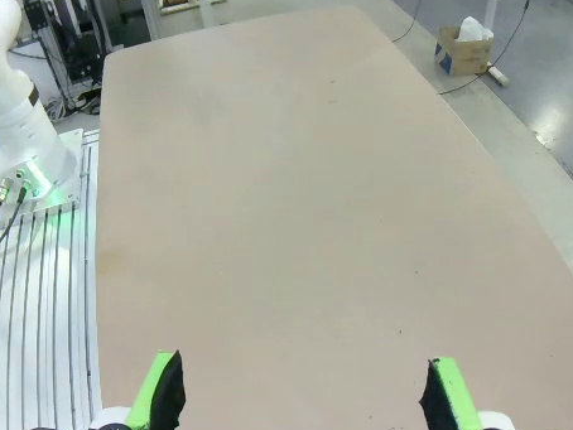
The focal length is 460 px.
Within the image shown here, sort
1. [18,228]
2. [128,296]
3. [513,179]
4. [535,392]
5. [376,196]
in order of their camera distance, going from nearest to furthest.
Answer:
1. [535,392]
2. [128,296]
3. [376,196]
4. [18,228]
5. [513,179]

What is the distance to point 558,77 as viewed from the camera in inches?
92.57

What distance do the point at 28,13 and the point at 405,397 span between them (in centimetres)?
238.8

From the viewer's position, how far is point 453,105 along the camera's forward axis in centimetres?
219.4

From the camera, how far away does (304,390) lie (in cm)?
45.1

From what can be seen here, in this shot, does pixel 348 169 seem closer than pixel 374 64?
Yes

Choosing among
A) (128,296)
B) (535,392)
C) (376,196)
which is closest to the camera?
(535,392)

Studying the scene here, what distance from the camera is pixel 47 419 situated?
56.3cm

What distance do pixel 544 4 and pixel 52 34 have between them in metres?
3.639

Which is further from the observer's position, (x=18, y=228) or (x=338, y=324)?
(x=18, y=228)

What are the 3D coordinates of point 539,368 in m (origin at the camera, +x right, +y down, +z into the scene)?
(0.288, 0.173, 0.439)

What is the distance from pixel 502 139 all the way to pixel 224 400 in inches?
78.67

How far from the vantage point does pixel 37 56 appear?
2.112 metres

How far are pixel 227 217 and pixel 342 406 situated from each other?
296 mm

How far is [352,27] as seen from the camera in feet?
3.107

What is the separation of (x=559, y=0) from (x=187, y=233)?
13.376 ft

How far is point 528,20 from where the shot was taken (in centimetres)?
285.9

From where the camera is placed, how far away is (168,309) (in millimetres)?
524

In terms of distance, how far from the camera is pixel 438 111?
736 mm

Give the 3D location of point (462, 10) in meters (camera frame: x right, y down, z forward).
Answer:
(1.278, -1.474, 2.882)

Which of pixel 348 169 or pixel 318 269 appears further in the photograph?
pixel 348 169

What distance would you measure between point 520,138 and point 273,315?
1959mm

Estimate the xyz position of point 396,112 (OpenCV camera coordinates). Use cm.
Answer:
(18.7, -17.2, 73.7)
